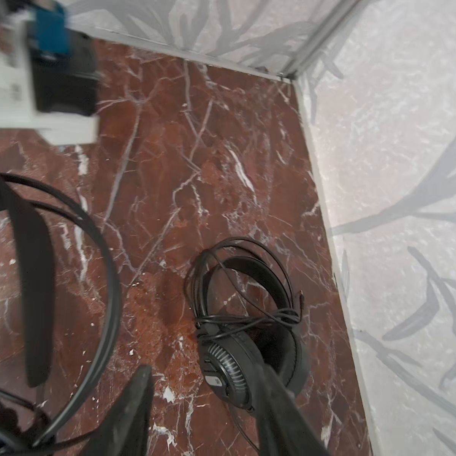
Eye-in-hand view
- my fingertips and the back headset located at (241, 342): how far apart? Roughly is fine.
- 25 centimetres
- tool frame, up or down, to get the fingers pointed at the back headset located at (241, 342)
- down
